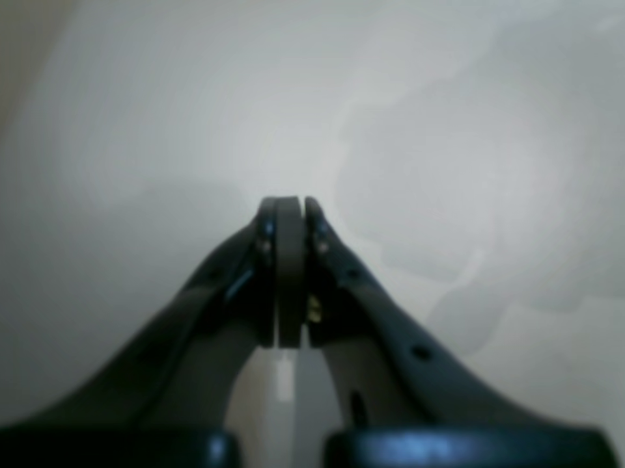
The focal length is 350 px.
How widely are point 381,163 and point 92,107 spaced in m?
0.144

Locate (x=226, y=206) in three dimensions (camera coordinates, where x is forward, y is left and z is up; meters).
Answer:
(0.143, 0.036, 0.011)

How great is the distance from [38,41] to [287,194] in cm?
17.5

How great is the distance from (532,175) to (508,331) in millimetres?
51

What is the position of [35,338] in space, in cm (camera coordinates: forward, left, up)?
(15.8, 13.3, -5.0)

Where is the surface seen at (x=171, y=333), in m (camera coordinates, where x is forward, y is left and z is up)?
(0.063, 0.026, -0.018)

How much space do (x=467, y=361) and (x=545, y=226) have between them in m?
0.049

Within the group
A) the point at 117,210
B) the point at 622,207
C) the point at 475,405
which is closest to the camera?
the point at 475,405

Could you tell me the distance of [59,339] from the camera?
15.5 cm

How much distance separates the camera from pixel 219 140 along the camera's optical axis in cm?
14.9

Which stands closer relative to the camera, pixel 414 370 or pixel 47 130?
pixel 414 370

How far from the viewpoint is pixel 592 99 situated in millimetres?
118

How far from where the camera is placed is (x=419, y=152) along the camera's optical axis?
0.421ft

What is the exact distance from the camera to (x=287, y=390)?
127 mm

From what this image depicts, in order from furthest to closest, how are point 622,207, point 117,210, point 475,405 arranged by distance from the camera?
point 117,210, point 622,207, point 475,405

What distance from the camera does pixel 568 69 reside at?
12.1cm

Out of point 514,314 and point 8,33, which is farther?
point 8,33

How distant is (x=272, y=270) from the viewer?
0.314ft

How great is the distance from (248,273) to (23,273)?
0.152 m

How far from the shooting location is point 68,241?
0.161 meters

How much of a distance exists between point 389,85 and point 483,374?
0.104 metres

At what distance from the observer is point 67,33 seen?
18.0cm
